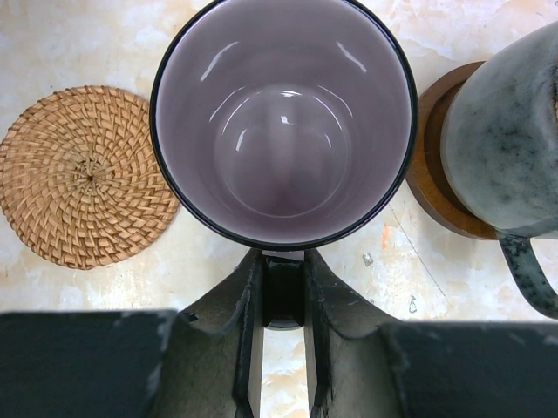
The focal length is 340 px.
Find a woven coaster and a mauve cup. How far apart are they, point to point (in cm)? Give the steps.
Woven coaster: pixel (85, 196), depth ≈ 19.5 cm
Mauve cup: pixel (283, 111), depth ≈ 15.2 cm
Gap across the image ≈ 12.0 cm
Depth gap = 19.5 - 15.2 = 4.3 cm
Total distance = sqrt(gap across the image^2 + depth gap^2) = sqrt(12.0^2 + 4.3^2) = 12.7 cm
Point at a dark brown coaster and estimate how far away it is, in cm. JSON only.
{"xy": [431, 189], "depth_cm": 19.8}
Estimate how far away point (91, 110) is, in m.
0.199
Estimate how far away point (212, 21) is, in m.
0.110
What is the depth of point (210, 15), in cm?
10.9
